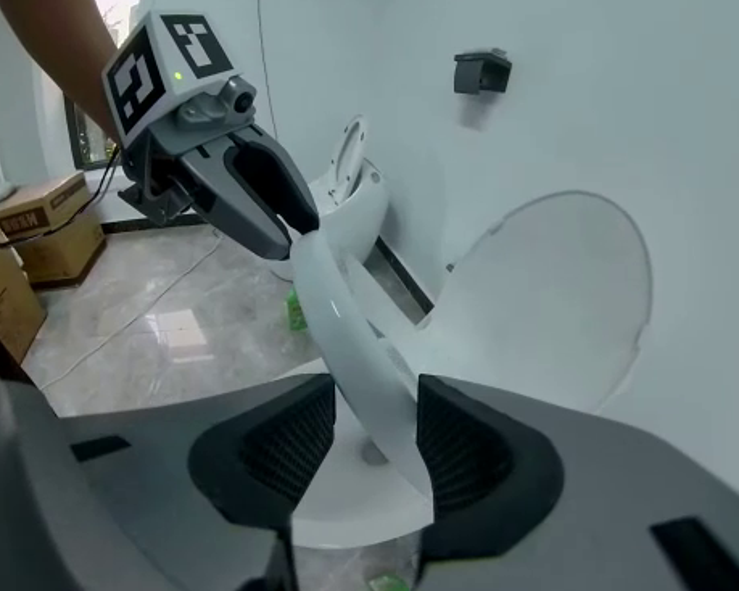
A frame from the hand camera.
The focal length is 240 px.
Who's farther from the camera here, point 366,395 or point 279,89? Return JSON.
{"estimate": "point 279,89"}

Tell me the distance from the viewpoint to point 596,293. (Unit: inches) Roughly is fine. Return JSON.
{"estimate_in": 11}

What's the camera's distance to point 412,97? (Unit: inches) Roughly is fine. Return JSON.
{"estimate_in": 37}

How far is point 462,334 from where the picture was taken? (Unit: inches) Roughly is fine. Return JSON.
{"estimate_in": 19}

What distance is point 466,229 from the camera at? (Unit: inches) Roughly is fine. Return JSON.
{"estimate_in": 34}

